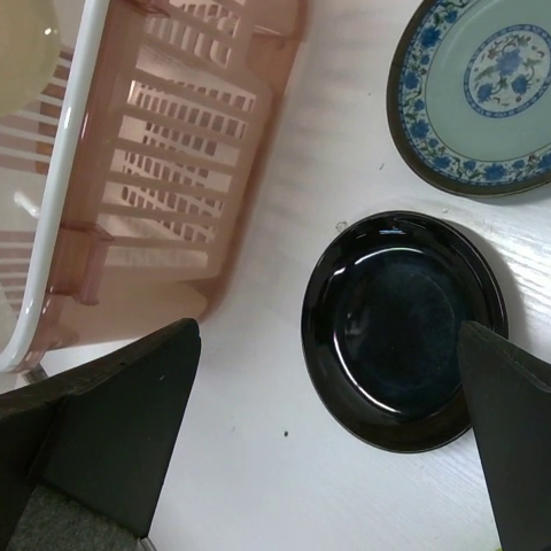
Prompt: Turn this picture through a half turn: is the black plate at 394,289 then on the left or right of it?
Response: left

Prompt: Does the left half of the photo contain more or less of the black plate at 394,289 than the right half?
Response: less

